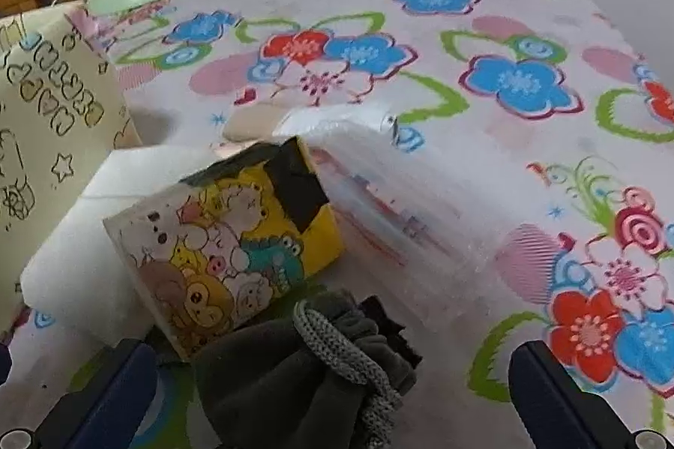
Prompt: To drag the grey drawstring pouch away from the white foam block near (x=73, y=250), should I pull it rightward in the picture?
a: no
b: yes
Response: b

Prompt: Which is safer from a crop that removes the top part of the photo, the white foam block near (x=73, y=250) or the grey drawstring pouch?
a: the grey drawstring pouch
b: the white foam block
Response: a

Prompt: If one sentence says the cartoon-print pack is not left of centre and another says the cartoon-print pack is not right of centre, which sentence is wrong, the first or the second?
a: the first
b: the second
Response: a

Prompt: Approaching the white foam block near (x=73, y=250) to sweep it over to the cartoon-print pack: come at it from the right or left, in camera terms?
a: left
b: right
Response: a

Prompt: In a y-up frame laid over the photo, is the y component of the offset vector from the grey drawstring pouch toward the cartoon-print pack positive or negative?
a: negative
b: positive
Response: b

